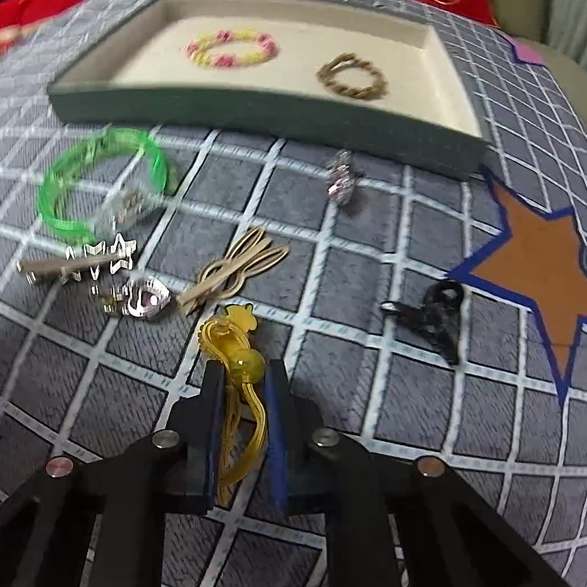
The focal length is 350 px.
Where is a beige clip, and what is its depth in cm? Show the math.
Pixel: (235, 270)
Endpoints: (179, 311), (271, 240)
Apparent size = √((271 − 179)² + (311 − 240)²) = 116 px
True size ≈ 5.3 cm
Depth = focal length × true size / apparent size = 350 × 5.3 / 116 = 16.0 cm
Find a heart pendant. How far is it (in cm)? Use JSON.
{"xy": [147, 298], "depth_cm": 15.0}
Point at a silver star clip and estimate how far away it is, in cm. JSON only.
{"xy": [82, 261], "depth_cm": 15.6}
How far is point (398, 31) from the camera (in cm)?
25.2
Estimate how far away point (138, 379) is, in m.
0.135
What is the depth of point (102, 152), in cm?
19.5
